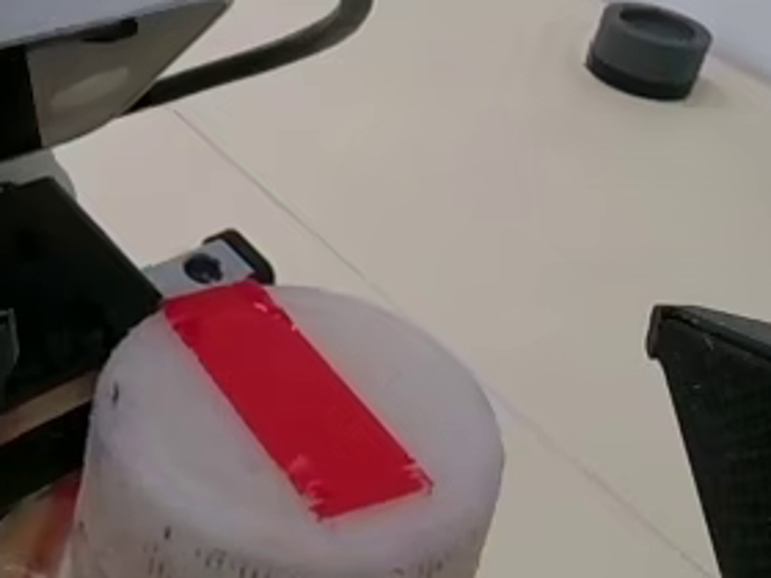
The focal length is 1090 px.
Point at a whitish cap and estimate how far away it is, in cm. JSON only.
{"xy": [296, 461], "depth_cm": 9.8}
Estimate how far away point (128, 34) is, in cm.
11.2
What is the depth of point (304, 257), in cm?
43.2
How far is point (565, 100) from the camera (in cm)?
58.3
